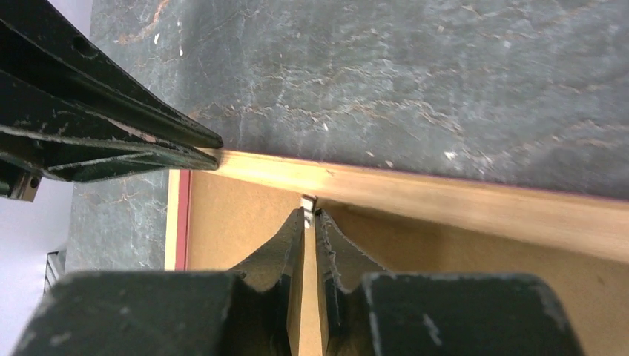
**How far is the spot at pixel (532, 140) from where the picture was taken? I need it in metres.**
That's 0.109 metres.

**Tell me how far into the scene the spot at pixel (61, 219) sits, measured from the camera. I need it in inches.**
20.9 inches or so.

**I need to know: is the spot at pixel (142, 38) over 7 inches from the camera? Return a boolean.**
True

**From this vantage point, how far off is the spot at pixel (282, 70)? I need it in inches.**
7.2 inches.

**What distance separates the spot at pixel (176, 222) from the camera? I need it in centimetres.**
Somewhere near 22.7 centimetres.

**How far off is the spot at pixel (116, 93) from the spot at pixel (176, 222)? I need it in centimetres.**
Around 11.0 centimetres, point to point.

